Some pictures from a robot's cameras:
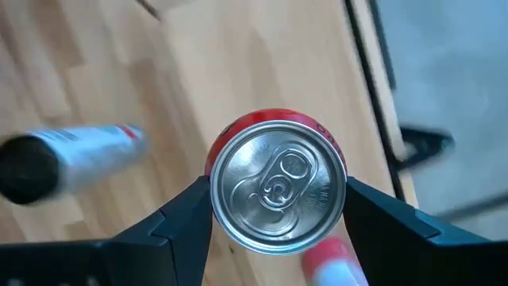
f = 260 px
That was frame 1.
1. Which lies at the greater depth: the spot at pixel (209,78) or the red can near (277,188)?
the spot at pixel (209,78)
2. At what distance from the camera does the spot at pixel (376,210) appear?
7.6cm
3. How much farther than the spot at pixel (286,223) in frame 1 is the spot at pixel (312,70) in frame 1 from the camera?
18.9cm
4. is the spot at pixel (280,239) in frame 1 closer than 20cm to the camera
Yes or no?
yes
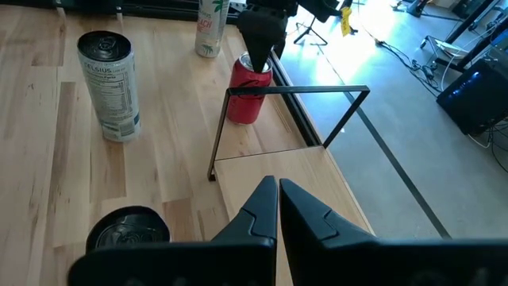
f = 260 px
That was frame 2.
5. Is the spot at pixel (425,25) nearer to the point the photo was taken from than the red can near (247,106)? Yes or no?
no
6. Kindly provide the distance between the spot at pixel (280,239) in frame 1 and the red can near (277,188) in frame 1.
2.0cm
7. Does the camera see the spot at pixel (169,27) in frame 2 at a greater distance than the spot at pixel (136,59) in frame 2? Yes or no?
yes
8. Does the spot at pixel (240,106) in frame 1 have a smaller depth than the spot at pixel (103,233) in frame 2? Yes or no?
no
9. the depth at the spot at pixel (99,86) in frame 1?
33.3cm
